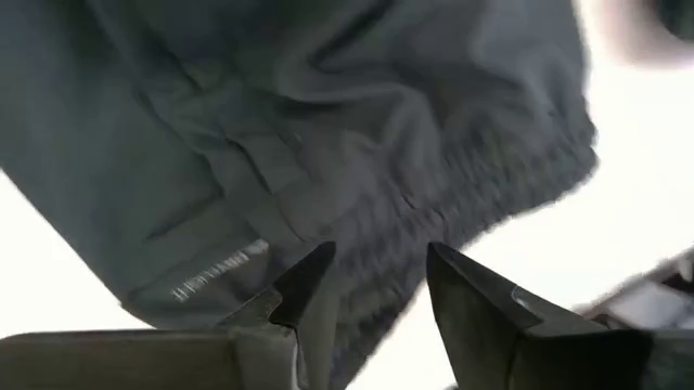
the elastic waistband located at (466, 184) axial distance ahead of gripper (centimeters): 11
left/right shift for the elastic waistband located at (466, 184) (centimeters): right by 6
